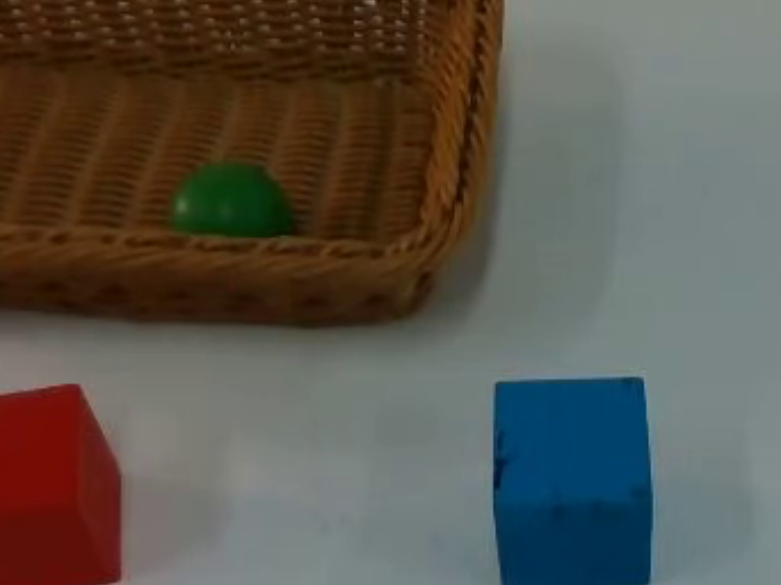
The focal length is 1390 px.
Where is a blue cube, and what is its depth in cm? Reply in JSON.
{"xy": [569, 439], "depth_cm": 43.6}
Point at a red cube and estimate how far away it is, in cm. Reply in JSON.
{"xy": [21, 481], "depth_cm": 42.7}
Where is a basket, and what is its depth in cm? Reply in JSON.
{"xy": [42, 81], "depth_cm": 61.9}
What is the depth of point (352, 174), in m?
0.578
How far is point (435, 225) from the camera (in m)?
0.482
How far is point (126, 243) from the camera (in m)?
0.484
